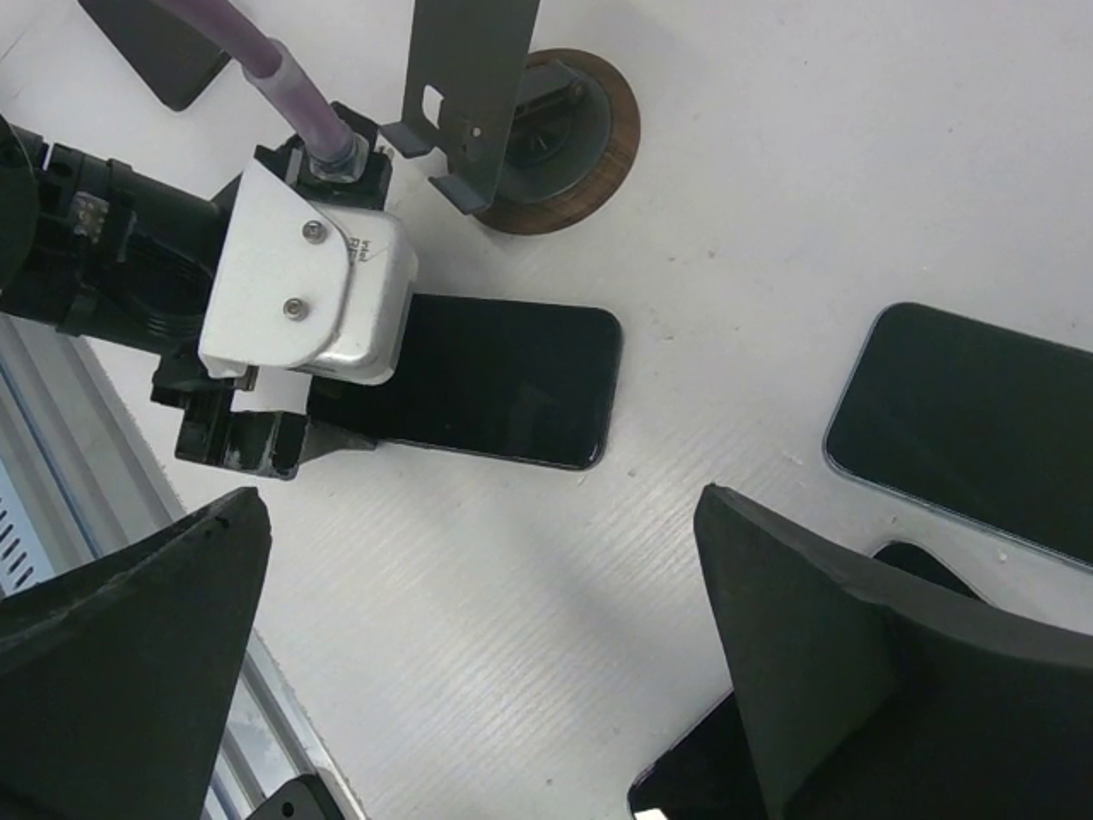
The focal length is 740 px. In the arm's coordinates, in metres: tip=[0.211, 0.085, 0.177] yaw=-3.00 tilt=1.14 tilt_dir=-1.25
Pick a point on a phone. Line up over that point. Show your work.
Phone: at (1039, 436)
Spot straight below the gripper: (631, 545)
Error right in the image ≈ 0.144 m
Error up in the image ≈ 0.034 m
Image right, in the arm's axes = (cos(yaw), sin(yaw)) = (cos(-3.00), sin(-3.00)) = (-0.990, -0.141)
Image up, in the arm's axes = (-sin(yaw), cos(yaw)) = (0.141, -0.990)
Move = error right × image right + error up × image up = 0.144 × (-0.990, -0.141) + 0.034 × (0.141, -0.990) = (-0.138, -0.054) m
Goal = tip + move = (0.211, 0.085) + (-0.138, -0.054) = (0.073, 0.031) m
Distance to move = √((-0.138)² + (-0.054)²) = 0.148 m
Lined up already (within 0.02 m)? 0.148 ≥ 0.02, so no
